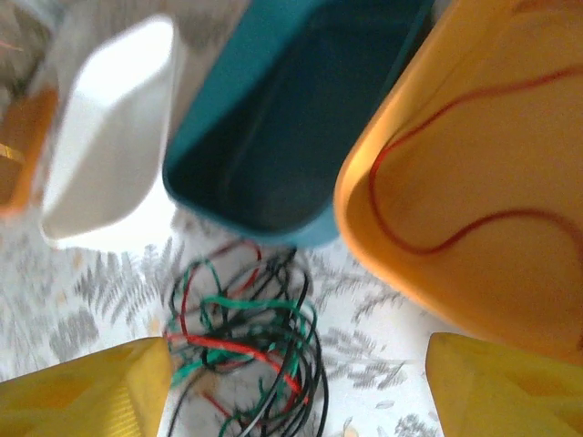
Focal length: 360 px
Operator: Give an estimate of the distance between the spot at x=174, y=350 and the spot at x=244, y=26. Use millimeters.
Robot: 284 millimeters
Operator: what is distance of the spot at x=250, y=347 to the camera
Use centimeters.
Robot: 23.3 centimeters
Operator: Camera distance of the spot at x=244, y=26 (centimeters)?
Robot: 30.4 centimeters
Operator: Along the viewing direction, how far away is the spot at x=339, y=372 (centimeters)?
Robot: 23.6 centimeters
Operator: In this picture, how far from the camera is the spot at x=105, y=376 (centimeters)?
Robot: 7.0 centimeters
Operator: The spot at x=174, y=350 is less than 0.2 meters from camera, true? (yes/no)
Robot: no
